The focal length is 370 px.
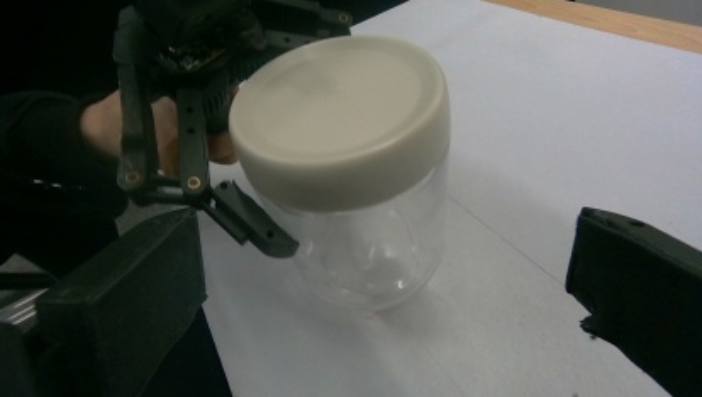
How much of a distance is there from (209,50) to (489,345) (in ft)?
0.694

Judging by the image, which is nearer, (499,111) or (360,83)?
(360,83)

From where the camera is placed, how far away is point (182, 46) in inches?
5.80

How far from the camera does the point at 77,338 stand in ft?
0.179

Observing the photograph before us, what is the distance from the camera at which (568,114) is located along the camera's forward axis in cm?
33.5

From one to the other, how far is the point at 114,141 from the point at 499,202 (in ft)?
0.885

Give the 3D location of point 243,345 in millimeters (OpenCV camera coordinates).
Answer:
(-71, 96, 241)

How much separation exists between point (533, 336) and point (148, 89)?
23.5 centimetres

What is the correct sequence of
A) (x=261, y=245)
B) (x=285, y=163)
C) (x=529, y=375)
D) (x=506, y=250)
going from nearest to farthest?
1. (x=285, y=163)
2. (x=261, y=245)
3. (x=529, y=375)
4. (x=506, y=250)

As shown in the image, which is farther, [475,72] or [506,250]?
[475,72]

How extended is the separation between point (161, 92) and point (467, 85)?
32.3 centimetres

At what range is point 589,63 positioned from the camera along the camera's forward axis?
1.258ft

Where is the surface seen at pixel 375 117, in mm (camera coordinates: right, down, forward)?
(8, -26, 119)

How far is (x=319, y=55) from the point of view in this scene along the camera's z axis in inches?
5.93

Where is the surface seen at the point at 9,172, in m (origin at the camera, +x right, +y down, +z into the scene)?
(-0.241, -0.019, 0.258)

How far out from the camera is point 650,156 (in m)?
0.283

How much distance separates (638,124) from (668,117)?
25 mm

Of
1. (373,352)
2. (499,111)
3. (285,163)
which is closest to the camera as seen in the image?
(285,163)

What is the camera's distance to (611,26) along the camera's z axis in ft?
1.501

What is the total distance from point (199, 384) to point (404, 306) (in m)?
0.136

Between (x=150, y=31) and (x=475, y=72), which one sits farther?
(x=475, y=72)

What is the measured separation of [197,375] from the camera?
229 millimetres

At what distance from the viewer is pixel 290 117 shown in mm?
127
